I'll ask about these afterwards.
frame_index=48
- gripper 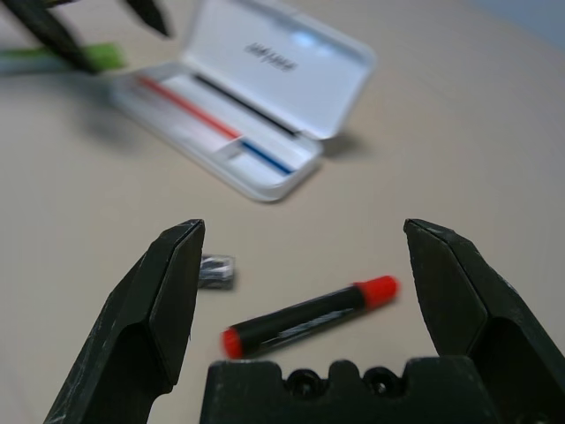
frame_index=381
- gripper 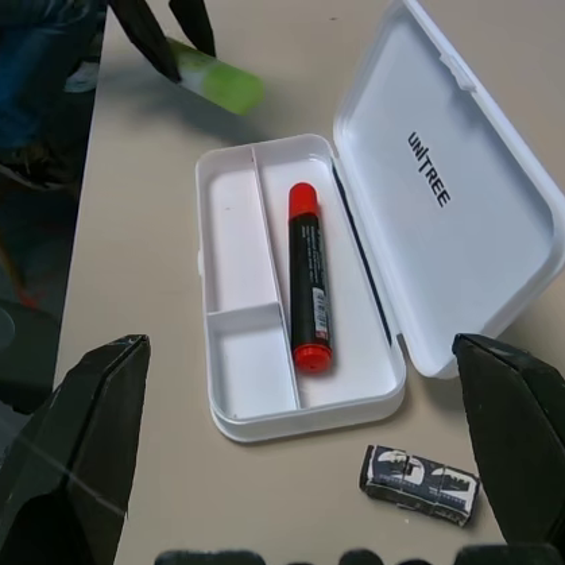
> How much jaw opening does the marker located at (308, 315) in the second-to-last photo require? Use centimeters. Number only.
1.6
